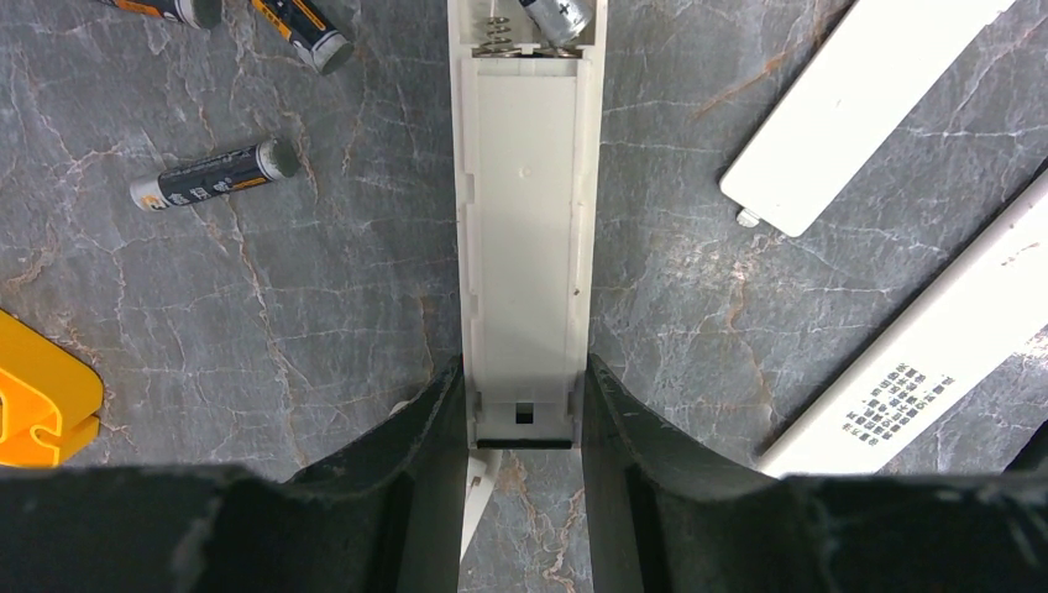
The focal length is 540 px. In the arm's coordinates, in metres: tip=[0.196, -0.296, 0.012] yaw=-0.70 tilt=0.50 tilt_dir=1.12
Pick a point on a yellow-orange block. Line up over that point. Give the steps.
Yellow-orange block: at (48, 383)
Spot straight below the gripper: (525, 364)
Offset right in the image ≈ -0.143 m
Offset up in the image ≈ -0.010 m
Image right, in the arm's axes = (cos(yaw), sin(yaw)) = (cos(-0.70), sin(-0.70)) = (0.765, -0.644)
Image up, in the arm's axes = (-sin(yaw), cos(yaw)) = (0.644, 0.765)
Move = offset right × image right + offset up × image up = -0.143 × (0.765, -0.644) + (-0.010) × (0.644, 0.765) = (-0.116, 0.084) m
New position = tip + move = (0.196, -0.296) + (-0.116, 0.084) = (0.080, -0.212) m
Length of the move = √((-0.116)² + 0.084²) = 0.143 m
Lined up before the move (within 0.02 m)? 0.143 ≥ 0.02, so no
